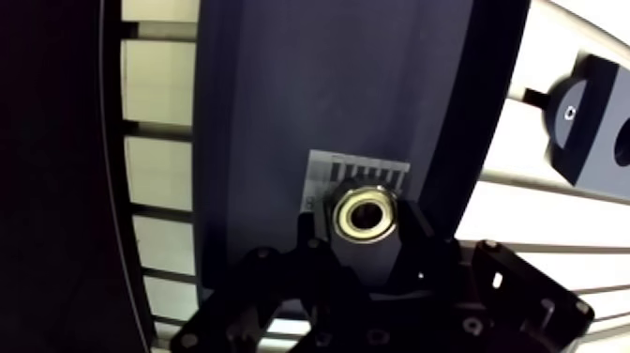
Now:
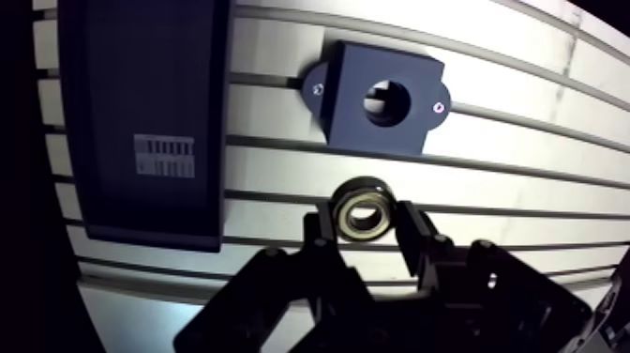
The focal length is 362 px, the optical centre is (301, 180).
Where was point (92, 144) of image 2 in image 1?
[224, 160]
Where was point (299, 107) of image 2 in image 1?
[539, 130]
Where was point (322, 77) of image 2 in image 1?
[577, 98]
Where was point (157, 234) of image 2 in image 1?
hidden
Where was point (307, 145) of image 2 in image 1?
[523, 179]
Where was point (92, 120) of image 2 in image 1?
[231, 119]
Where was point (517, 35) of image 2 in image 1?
out of view
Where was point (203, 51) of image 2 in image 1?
[454, 31]
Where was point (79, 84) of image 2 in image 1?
[222, 51]
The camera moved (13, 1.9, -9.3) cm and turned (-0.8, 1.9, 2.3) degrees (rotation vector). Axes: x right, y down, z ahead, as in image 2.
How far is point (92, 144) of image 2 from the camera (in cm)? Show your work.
Match in image 1: (224, 160)
Lens distortion: too large to triangulate
Depth by eye: about 26.0 cm
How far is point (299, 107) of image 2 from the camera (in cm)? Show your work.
Match in image 1: (539, 130)
Lens distortion: too large to triangulate
Depth by eye: about 26.8 cm
